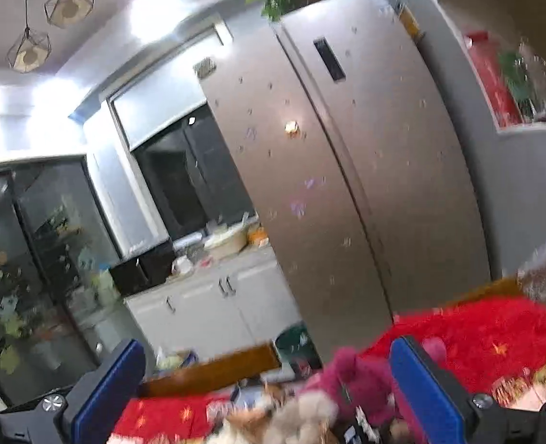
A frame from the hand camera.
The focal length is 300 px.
Along the viewing direction, how far away is the surface at (133,142)? Answer in cm. Tell me briefly.

Looks like 218 centimetres.

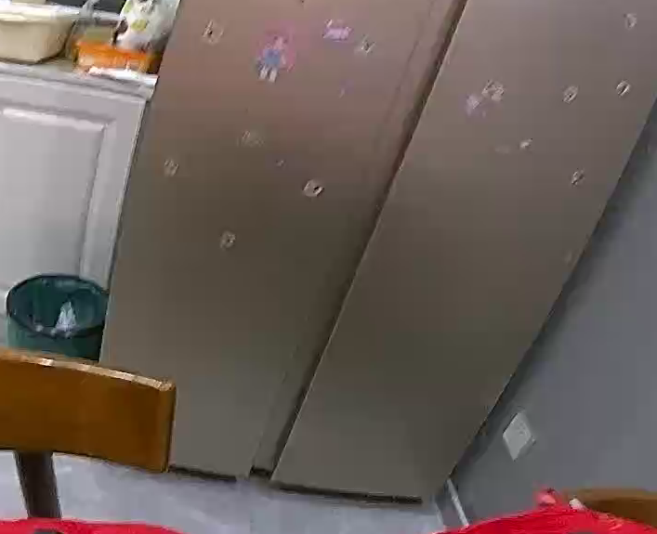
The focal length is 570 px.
Along the viewing direction, how far away is the surface at (275,35)? Answer in cm. Tell me briefly.

Looks like 87 centimetres.

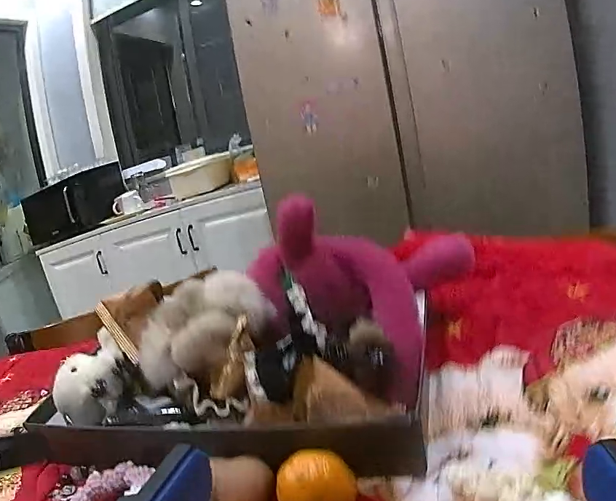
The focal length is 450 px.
Along the viewing direction, how far away is the surface at (547,303)? Answer in cm. Tell me briefly.

Looks like 32 centimetres.

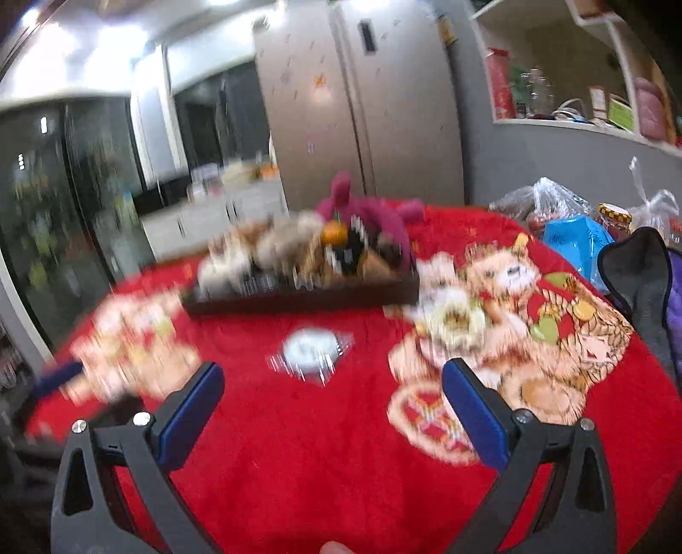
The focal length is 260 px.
Along the viewing direction, how far away is the surface at (280,500)? Answer in cm. Tell me briefly.

Looks like 13 centimetres.

